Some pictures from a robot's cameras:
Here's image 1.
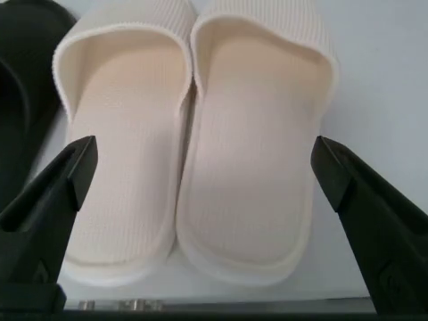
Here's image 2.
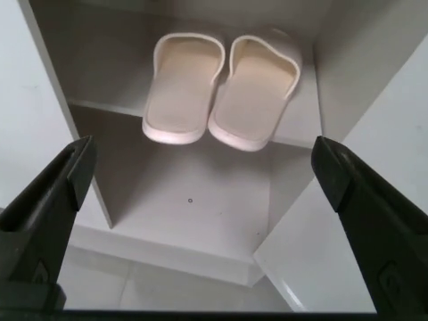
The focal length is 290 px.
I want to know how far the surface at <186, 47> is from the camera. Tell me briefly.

The distance between the lens and the surface at <186, 47> is 14 in.

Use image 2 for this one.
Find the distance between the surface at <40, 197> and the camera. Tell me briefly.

In camera coordinates, the surface at <40, 197> has a depth of 3 in.

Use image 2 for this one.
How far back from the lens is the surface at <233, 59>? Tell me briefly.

The z-distance from the camera to the surface at <233, 59> is 13 in.

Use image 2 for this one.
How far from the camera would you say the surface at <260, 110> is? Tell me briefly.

The estimated depth of the surface at <260, 110> from the camera is 12 in.

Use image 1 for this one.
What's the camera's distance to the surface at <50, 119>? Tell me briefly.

The surface at <50, 119> lies at roughly 9 in from the camera.

